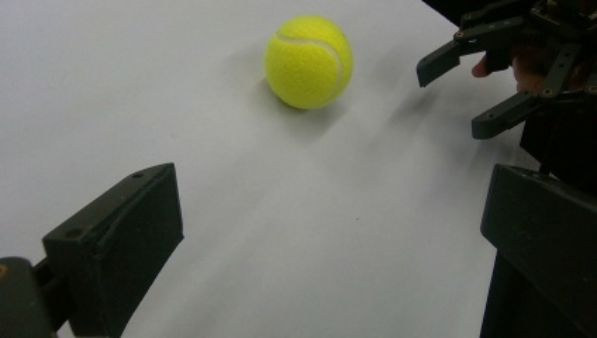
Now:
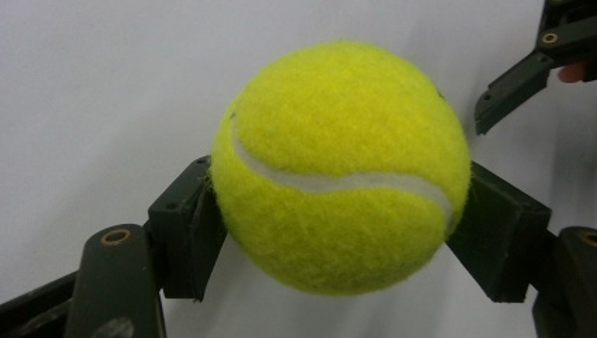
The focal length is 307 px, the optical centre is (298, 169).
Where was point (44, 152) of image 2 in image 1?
[190, 47]
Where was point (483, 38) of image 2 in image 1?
hidden
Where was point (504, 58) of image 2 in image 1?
[456, 74]
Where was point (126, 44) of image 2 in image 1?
[233, 13]
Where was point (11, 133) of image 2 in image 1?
[177, 36]
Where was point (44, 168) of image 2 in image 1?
[189, 53]
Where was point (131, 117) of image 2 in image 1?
[232, 44]
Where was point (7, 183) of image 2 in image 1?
[173, 54]
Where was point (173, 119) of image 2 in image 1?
[253, 50]
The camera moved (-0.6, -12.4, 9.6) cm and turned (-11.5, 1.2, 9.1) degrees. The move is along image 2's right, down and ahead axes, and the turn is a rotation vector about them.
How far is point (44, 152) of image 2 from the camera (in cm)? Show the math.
Match in image 1: (190, 47)
Lens distortion: small
Corrected for the turn = (190, 47) rotated by (11.5, -1.2, -9.1) degrees = (146, -10)
Parallax in y = -10 − 152 = -162 px
Pixels from centre = -10 − 169 = -179 px
Depth = (focal length × move down − pixels from centre × move ahead) / parallax = (307 × (-12.4) − (-179) × 9.6) / (-162) = (-3806.8 − (-1718.4)) / (-162) = -2088.4 / (-162) = 12.9 cm
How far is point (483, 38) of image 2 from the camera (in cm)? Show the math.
Match in image 1: hidden, so can't triangulate
Depth by eye ≈ 23.8 cm
